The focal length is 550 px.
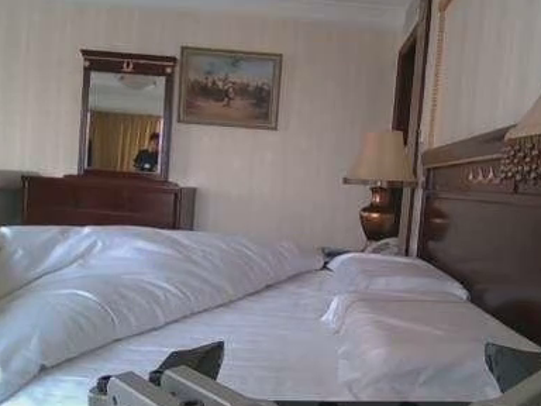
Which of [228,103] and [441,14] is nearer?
[441,14]

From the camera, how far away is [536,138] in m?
0.47

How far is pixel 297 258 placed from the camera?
222.0 cm

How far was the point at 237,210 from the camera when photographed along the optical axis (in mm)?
4488

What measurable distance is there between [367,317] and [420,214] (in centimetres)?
150.9

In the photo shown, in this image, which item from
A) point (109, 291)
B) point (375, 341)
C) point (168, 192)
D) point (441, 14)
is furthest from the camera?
point (168, 192)

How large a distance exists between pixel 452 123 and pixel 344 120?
2026 millimetres

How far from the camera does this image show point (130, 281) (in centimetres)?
138.2

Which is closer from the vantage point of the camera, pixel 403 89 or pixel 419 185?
pixel 419 185

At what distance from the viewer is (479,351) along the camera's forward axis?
97.7cm

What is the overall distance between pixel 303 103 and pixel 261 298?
278.8cm

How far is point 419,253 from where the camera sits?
104.14 inches

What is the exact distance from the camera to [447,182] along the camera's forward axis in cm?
225.3

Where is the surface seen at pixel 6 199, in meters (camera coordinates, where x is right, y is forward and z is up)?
(-1.849, 4.097, 0.020)

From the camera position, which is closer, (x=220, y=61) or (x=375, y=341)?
(x=375, y=341)

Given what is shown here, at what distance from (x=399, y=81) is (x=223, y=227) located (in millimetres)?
1809

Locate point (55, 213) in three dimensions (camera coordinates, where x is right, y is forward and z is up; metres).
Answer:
(-1.521, 4.114, -0.080)

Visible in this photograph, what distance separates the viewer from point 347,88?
173.00 inches

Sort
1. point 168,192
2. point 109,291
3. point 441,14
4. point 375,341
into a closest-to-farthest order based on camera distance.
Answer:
point 375,341
point 109,291
point 441,14
point 168,192

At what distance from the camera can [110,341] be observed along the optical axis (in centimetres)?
126.6

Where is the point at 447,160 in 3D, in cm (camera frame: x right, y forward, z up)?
(73.2, 223.1, 17.8)

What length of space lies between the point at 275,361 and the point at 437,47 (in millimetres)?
2257

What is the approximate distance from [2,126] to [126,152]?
100.4cm
